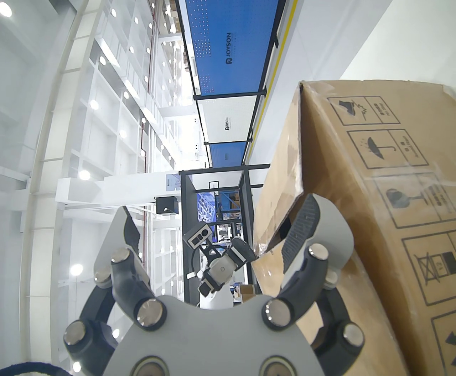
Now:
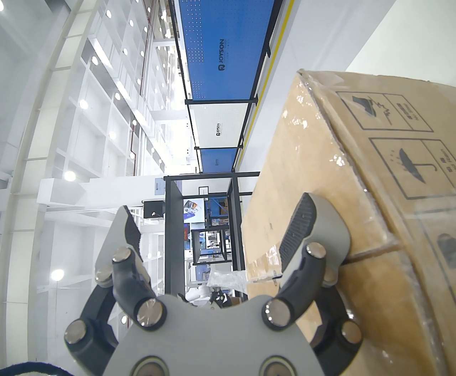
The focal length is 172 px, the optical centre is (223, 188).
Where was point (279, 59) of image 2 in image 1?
[287, 50]
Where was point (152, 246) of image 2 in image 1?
[164, 241]
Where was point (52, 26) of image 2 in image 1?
[59, 28]
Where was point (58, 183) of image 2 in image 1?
[74, 182]
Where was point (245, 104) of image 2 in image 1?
[254, 97]
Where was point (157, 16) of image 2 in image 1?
[161, 11]
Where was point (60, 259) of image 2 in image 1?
[78, 254]
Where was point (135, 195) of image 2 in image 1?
[147, 191]
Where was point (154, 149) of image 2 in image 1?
[163, 146]
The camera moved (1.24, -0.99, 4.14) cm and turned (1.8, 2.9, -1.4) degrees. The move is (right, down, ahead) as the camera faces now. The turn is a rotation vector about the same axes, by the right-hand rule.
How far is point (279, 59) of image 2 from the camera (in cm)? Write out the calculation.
Same point in image 1: (287, 50)
Lens distortion: too large to triangulate
Estimated depth ~ 175.2 cm
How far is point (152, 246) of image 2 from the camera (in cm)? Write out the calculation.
Same point in image 1: (164, 241)
Lens distortion: small
Corrected for the turn = (164, 241) rotated by (-1.8, -2.9, 1.4) degrees = (152, 246)
Disparity in x = 152 - 152 = 0 px, too small to triangulate
Estimated depth ~ 518.9 cm
